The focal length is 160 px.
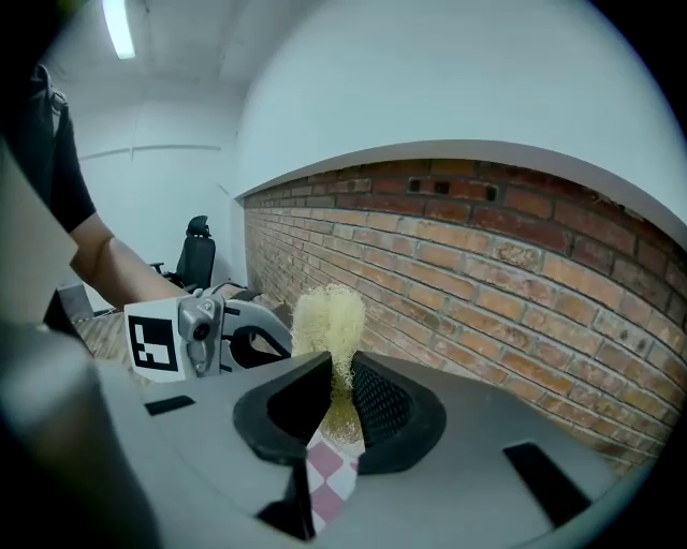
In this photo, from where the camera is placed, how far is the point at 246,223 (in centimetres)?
194.2

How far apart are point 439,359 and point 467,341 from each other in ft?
0.343

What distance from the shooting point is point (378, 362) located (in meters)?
0.087

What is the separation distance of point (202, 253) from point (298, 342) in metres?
1.555

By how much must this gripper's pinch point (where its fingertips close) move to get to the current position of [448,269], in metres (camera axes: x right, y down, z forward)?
(0.276, -0.060, 0.262)

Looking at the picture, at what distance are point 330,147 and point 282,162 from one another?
0.362 meters

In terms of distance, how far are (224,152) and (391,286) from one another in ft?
8.758

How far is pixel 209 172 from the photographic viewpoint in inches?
62.60

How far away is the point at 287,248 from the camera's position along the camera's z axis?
3.387 ft

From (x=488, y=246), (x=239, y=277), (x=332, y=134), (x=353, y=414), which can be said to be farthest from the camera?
(x=239, y=277)

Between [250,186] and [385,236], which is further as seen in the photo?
[250,186]

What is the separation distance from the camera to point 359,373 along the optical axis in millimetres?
94

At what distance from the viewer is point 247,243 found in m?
1.982

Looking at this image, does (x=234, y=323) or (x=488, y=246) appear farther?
(x=488, y=246)

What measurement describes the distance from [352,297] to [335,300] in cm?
1.2

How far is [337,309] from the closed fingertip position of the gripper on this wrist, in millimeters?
28

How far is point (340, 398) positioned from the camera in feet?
0.326

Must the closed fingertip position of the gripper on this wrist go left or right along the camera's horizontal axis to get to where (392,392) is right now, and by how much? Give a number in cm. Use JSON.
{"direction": "right", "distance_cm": 3.1}

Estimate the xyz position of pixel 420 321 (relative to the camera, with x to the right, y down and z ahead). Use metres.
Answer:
(0.231, 0.144, 0.441)

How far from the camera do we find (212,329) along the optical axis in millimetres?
128

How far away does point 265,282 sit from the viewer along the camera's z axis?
152.2cm

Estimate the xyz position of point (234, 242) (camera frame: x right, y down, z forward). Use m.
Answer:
(-1.565, -0.431, 2.087)

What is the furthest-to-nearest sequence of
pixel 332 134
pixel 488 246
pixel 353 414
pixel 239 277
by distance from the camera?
pixel 239 277 → pixel 332 134 → pixel 488 246 → pixel 353 414

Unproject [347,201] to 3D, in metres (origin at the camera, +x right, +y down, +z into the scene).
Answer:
(0.020, -0.274, 0.589)

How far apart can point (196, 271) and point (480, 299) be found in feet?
5.840

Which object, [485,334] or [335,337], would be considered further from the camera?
[485,334]

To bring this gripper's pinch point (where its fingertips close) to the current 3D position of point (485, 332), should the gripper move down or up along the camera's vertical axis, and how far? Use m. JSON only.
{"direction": "down", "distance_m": 0.096}
